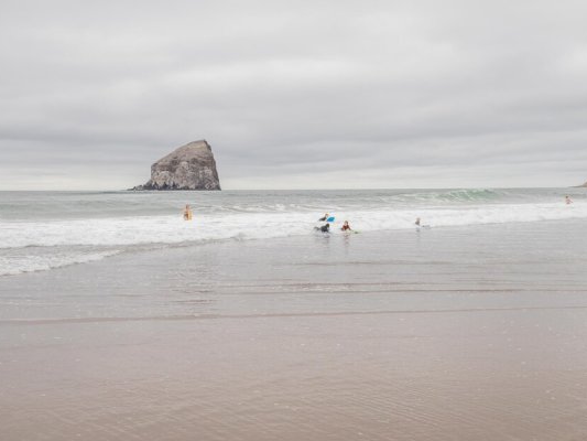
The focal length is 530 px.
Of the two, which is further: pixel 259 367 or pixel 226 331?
pixel 226 331

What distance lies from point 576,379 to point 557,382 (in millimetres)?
187

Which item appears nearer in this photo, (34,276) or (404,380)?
(404,380)

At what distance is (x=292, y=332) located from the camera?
6500mm

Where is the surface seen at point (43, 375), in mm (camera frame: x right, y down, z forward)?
(-2364, 1464, 5008)

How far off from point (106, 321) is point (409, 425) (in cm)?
459

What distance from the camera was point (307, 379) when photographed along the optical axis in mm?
4848

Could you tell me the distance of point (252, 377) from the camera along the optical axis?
491cm

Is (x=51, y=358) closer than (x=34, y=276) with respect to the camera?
Yes

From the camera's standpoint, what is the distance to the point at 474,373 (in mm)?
5017

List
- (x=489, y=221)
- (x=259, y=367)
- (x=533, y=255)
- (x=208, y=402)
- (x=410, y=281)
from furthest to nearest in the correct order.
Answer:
(x=489, y=221)
(x=533, y=255)
(x=410, y=281)
(x=259, y=367)
(x=208, y=402)

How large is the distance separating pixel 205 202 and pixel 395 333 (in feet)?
166

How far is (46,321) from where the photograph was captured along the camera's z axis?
711cm

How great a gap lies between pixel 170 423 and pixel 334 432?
122 centimetres

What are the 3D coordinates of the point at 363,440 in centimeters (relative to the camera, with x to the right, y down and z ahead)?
(49, 153, 370)

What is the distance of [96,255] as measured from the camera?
47.8 ft

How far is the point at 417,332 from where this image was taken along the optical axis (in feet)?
21.2

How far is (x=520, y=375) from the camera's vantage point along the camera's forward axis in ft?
16.2

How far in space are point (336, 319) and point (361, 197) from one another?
206 ft

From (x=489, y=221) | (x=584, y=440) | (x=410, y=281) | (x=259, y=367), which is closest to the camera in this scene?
(x=584, y=440)

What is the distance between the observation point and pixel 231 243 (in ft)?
60.8

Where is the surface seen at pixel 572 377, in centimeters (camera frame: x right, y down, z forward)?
(255, 143, 485)

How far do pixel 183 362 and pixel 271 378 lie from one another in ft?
3.37
